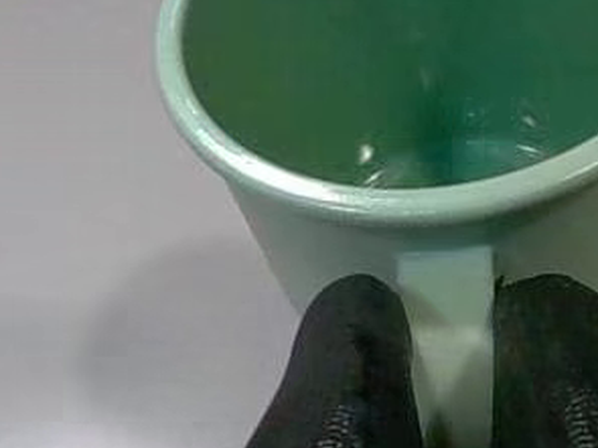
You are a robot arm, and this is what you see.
Query: Can you tell if the green mug seen at 451,78 is closer to the camera than the point at 392,242? Answer yes or no.
Result: No
Query: The point at 5,228 and the green mug seen at 451,78: distance, in mm?
Result: About 199 millimeters
Query: Say the depth of the point at 416,242. (Unit: mm)
Result: About 96 millimeters
Query: depth of the point at 195,438
(Unit: mm)
Result: About 235 millimeters
Query: Could you estimate how far the point at 282,213 is from the camera, in mm?
Result: About 102 millimeters
Query: Is the point at 311,311 or the point at 5,228 the nearer one?
Result: The point at 311,311
Query: Straight-line distance, the point at 282,213 to the point at 392,242, in mm?
Result: About 14 millimeters
Query: What's the depth to the point at 226,1, in mm?
Result: About 138 millimeters
